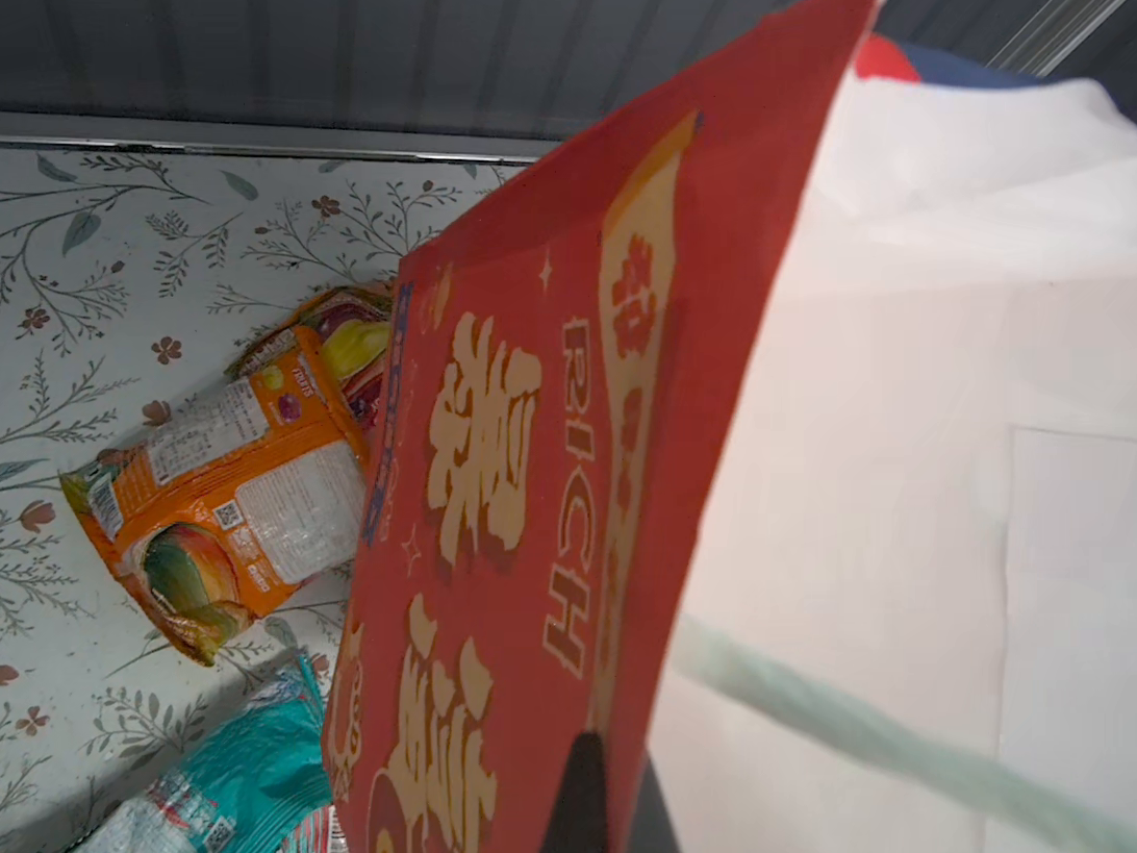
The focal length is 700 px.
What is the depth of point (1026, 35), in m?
0.70
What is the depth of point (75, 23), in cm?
44.5
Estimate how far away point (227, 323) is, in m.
0.46
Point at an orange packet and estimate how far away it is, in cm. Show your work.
Pixel: (222, 493)
Edge pixels: (186, 410), (297, 588)
Size in the image = sqrt((297 - 186)**2 + (588 - 410)**2) = 210 px
Real size ~ 11.0 cm
Depth = focal length * real size / size in the image = 700 * 11.0 / 210 = 36.7 cm
